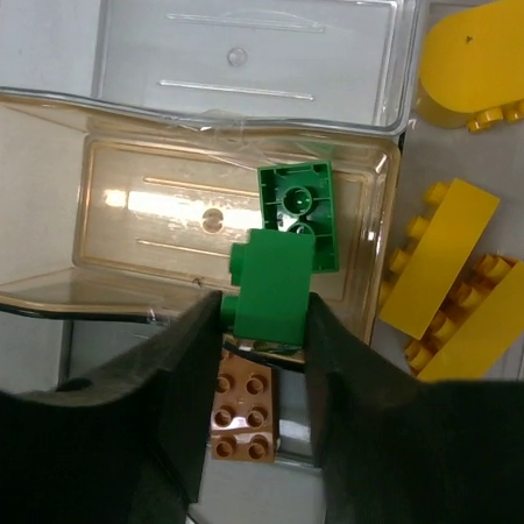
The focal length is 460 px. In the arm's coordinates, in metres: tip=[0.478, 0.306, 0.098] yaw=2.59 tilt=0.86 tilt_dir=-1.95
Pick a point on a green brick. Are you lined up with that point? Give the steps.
Green brick: pixel (271, 285)
Spot straight below the gripper: (261, 302)
Offset right in the image ≈ 0.008 m
Offset up in the image ≈ 0.007 m
Image right, in the arm's axes = (cos(yaw), sin(yaw)) = (cos(2.59), sin(2.59)) = (-0.852, 0.524)
Image up, in the arm's axes = (-sin(yaw), cos(yaw)) = (-0.524, -0.852)
Move = offset right · image right + offset up · image up = 0.008 · (-0.852, 0.524) + 0.007 · (-0.524, -0.852) = (-0.010, -0.002) m
Target = tip + move = (0.478, 0.306) + (-0.010, -0.002) = (0.468, 0.304) m
Length of the move = √((-0.010)² + (-0.002)²) = 0.010 m
Lined up (within 0.02 m)? 0.010 < 0.02, so yes
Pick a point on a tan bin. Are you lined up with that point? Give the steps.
Tan bin: pixel (72, 225)
Spot straight below the gripper: (261, 302)
Offset right in the image ≈ -0.115 m
Offset up in the image ≈ 0.025 m
Image right, in the arm's axes = (cos(yaw), sin(yaw)) = (cos(2.59), sin(2.59)) = (-0.852, 0.524)
Image up, in the arm's axes = (-sin(yaw), cos(yaw)) = (-0.524, -0.852)
Move = offset right · image right + offset up · image up = -0.115 · (-0.852, 0.524) + 0.025 · (-0.524, -0.852) = (0.085, -0.082) m
Target = tip + move = (0.478, 0.306) + (0.085, -0.082) = (0.563, 0.224) m
Length of the move = √(0.085² + (-0.082)²) = 0.118 m
Lined up (within 0.02 m)? 0.118 ≥ 0.02, so no
